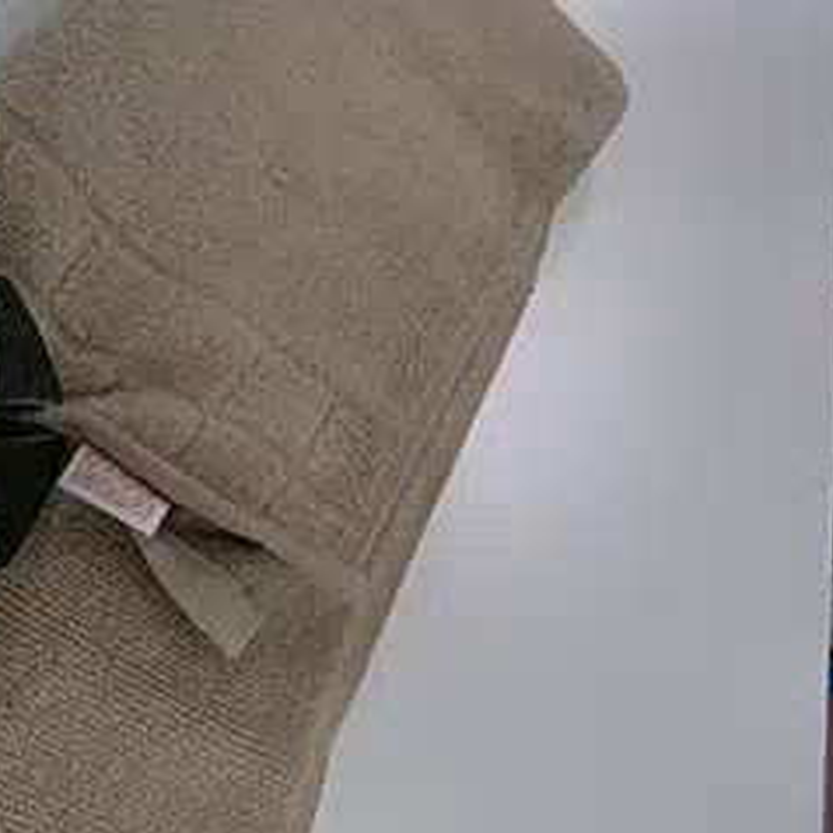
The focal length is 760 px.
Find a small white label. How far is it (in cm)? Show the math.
Location: (96, 481)
Edge pixels: (72, 465), (159, 523)
Size in pixels = √((159 − 72)² + (523 − 465)²) = 105 px
Physical size ≈ 2.7 cm
Distance from the camera = focal length × physical size ÷ size in pixels = 760 × 2.7 ÷ 105 = 19.5 cm
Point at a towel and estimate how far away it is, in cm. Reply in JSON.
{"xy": [257, 180], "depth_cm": 24.3}
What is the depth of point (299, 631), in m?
0.22
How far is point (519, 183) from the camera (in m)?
0.30
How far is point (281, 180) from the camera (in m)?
0.25
